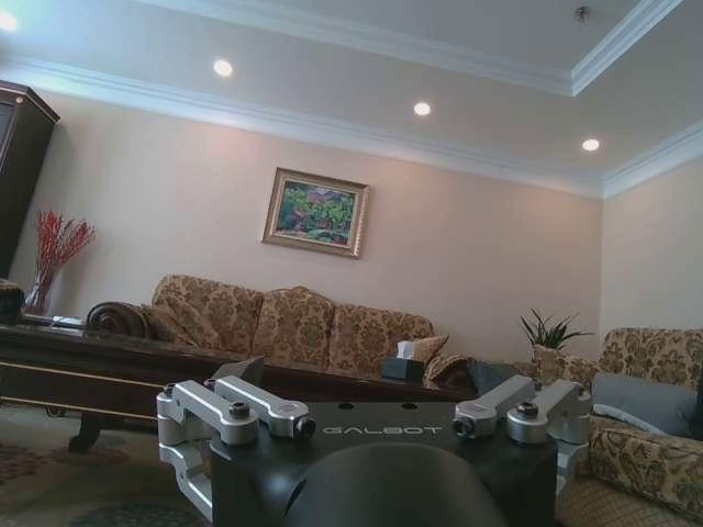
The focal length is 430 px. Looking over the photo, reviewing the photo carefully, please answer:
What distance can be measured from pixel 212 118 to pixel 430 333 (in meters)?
2.43

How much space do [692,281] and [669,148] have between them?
1.06 metres

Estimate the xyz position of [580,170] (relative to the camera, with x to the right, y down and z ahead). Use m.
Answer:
(2.077, -0.848, 3.788)

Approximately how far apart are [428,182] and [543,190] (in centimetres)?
104.3

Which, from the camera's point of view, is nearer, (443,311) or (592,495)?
(592,495)

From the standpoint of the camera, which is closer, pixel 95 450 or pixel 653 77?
pixel 95 450

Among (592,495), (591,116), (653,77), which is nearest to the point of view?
(592,495)

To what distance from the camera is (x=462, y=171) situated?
12.135 ft

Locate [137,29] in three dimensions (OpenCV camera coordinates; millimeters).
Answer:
(-1393, -1583, 2834)

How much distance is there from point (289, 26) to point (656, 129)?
8.758 feet

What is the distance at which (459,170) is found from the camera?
3.70 metres

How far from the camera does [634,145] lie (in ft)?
10.83

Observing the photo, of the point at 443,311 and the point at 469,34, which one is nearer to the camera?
the point at 469,34

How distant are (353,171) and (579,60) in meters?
1.75

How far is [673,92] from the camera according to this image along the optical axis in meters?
2.68

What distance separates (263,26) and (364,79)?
75.9 cm

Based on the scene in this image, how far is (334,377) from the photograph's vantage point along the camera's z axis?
1.26m

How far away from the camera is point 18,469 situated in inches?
58.11

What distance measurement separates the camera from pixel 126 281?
3.16 m

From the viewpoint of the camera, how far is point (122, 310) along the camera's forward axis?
2290 millimetres

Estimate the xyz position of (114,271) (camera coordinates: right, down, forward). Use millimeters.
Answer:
(-1721, 43, 3165)

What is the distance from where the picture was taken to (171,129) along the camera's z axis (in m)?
3.44

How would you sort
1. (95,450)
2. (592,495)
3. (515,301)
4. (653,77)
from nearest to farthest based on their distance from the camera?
(592,495) < (95,450) < (653,77) < (515,301)
